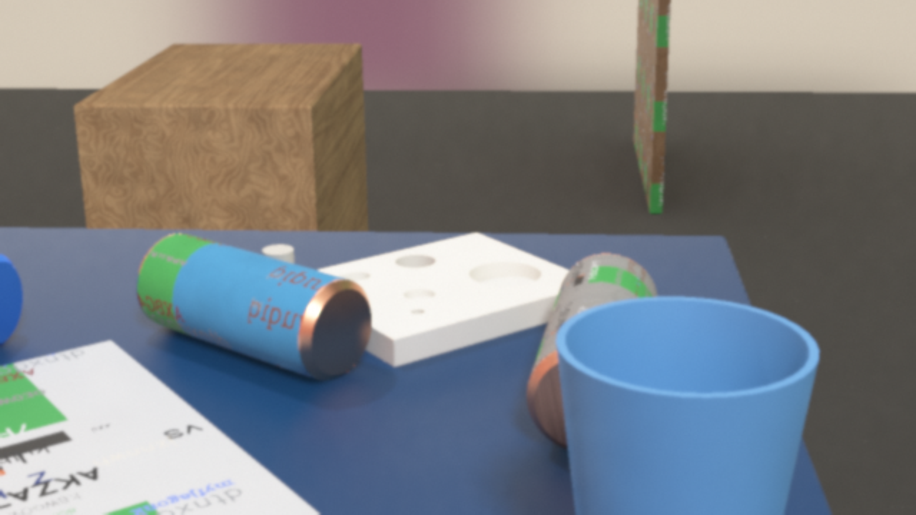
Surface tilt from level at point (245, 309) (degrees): 69°
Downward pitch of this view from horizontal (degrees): 19°
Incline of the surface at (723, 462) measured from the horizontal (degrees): 83°
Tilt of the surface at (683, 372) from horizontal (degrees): 83°
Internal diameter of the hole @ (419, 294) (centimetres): 2cm
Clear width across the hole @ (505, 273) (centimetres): 4cm
